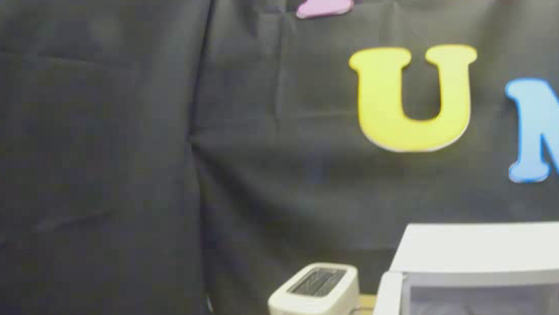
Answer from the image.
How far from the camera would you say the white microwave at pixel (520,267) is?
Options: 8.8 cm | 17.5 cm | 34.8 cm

34.8 cm

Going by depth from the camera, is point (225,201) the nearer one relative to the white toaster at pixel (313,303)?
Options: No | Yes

No

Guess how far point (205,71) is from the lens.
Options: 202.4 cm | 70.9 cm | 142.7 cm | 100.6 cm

100.6 cm

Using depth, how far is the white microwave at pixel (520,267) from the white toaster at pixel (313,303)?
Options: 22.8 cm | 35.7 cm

35.7 cm

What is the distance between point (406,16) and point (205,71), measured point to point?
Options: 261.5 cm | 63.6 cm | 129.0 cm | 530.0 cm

63.6 cm

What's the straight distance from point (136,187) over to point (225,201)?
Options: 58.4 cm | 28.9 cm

28.9 cm

